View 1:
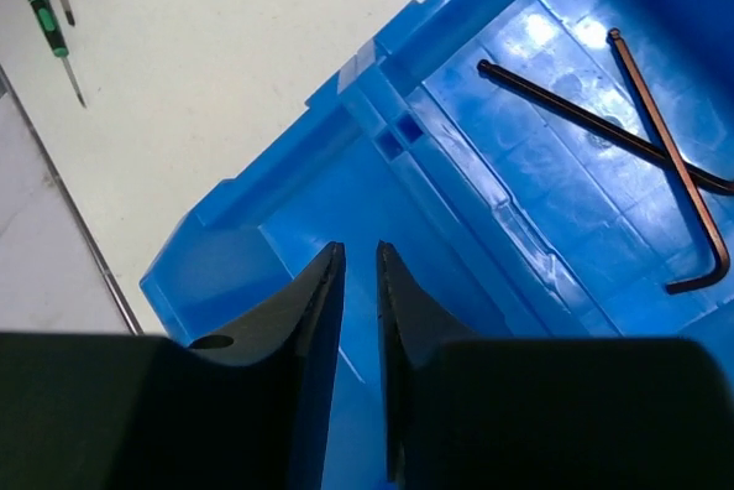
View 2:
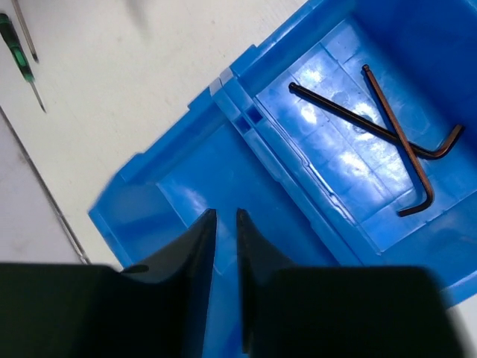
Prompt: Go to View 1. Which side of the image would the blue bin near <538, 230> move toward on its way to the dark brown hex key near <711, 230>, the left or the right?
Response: Right.

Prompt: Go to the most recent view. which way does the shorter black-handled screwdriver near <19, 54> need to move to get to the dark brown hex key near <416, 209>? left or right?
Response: Right.

